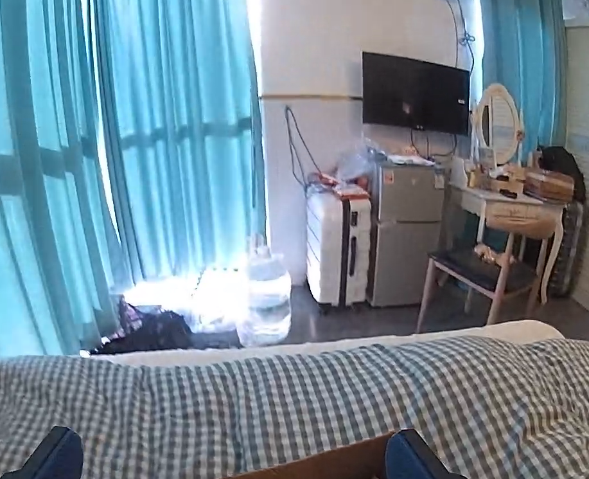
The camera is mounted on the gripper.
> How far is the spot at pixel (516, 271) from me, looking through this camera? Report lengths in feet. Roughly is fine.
6
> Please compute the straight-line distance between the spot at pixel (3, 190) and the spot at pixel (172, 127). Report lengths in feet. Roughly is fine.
4
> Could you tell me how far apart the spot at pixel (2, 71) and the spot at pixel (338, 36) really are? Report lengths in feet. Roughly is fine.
6
